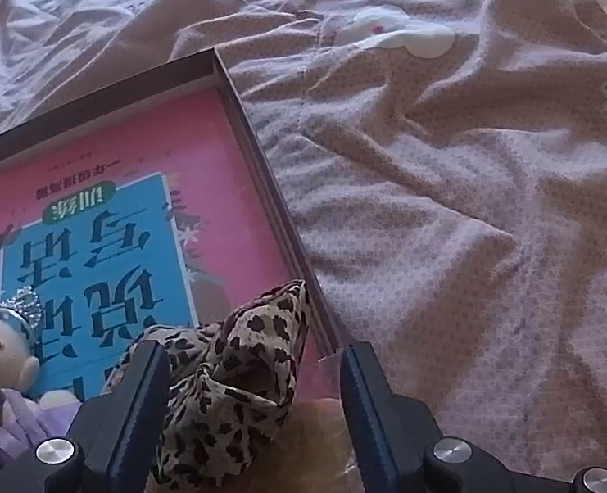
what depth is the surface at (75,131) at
about 31.3 centimetres
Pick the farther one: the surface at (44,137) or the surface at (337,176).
the surface at (44,137)
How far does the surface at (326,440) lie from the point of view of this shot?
about 14.7 centimetres
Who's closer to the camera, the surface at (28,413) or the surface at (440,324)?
the surface at (28,413)
